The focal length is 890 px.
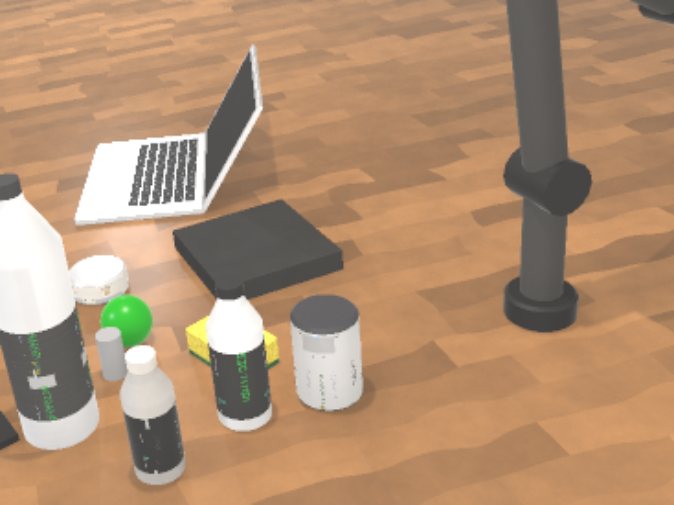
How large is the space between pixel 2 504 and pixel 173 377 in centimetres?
25.3

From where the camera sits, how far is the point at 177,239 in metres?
1.316

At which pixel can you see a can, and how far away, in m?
(98, 280), 1.205 m

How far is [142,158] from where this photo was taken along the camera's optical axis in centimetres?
161.2

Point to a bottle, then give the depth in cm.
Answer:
(151, 419), 87.8 cm

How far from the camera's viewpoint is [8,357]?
0.914 metres

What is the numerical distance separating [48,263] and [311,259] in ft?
1.460

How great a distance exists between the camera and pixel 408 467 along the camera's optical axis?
3.086 ft

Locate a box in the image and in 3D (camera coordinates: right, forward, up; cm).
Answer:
[258,248], at (-11.2, 126.7, 0.5)

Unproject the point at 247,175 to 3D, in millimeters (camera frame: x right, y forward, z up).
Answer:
(-157, 1555, 134)

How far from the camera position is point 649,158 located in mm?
1526

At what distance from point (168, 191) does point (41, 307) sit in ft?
2.051

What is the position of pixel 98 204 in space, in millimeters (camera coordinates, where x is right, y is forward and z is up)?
(-398, 1459, 78)

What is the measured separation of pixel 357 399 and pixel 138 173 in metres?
0.716

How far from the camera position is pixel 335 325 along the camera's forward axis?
3.161 ft

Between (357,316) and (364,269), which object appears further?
(364,269)

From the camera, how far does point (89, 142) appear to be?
5.679 ft

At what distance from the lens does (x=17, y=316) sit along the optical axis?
2.879 ft
